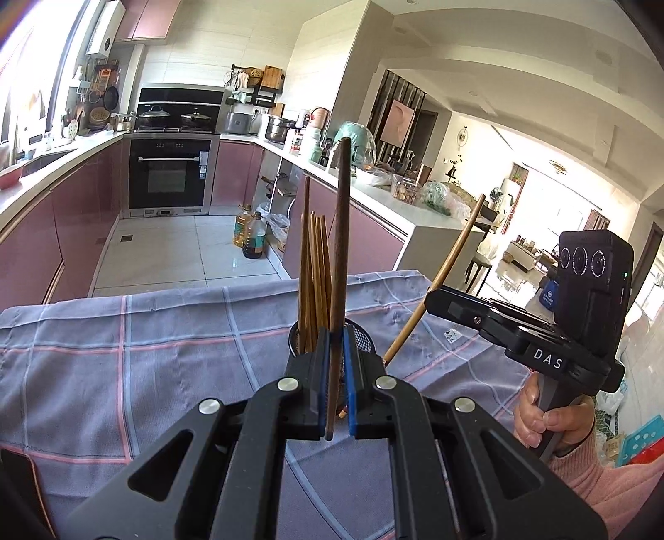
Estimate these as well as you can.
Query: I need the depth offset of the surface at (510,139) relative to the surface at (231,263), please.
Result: Something like 2.23m.
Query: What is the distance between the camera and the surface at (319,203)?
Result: It's about 1.26m away.
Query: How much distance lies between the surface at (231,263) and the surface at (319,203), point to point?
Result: Straight line: 0.85m.
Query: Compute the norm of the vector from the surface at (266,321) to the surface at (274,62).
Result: It's about 2.96m.
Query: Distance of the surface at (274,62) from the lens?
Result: 2.08m.
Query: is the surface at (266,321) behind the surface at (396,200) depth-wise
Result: No.
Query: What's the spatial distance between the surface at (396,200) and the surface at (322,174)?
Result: Around 0.39m.
